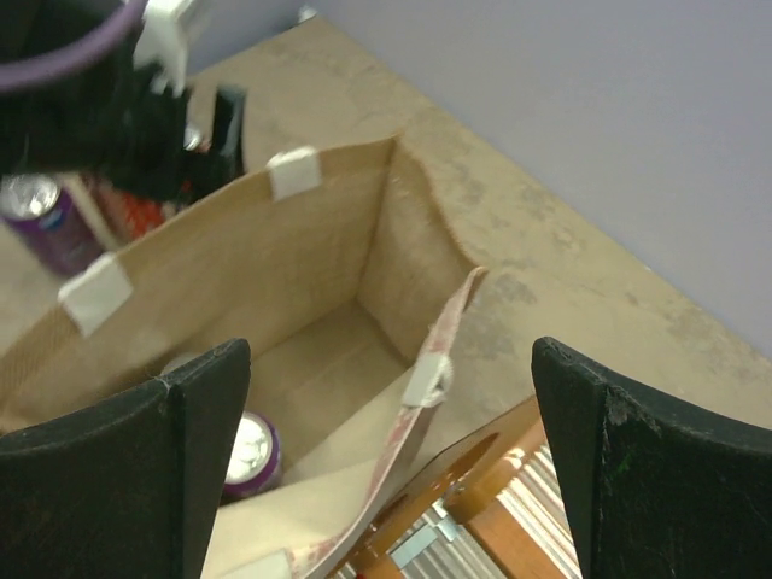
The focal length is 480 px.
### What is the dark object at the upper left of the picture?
It looks like part of another robot arm with a black gripper, blurred and partly out of view.

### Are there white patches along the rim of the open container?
Yes, there are several.

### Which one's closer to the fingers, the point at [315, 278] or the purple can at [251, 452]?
The purple can.

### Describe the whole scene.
An open tan box with white patches on its rim sits on a brownish surface, with a purple item inside it. A dark robot arm reaches in from the upper left near some purple and red items, and a plain grey surface fills the upper right. Two black gripper fingers show at the bottom, with a wooden and metal-looking object between them.

